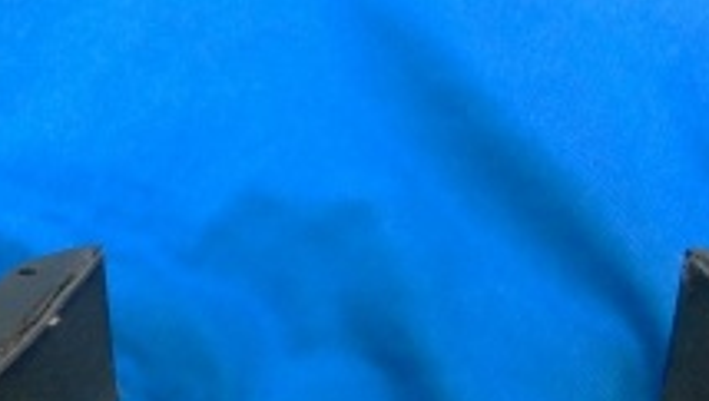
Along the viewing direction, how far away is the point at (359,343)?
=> Roughly 10.4 cm.
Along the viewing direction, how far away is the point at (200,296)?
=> Roughly 11.0 cm.
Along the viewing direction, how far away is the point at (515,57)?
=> Roughly 15.1 cm.
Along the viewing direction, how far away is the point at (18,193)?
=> Roughly 12.6 cm.
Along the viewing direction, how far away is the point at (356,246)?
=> Roughly 11.5 cm.
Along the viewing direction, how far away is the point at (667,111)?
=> Roughly 13.5 cm.
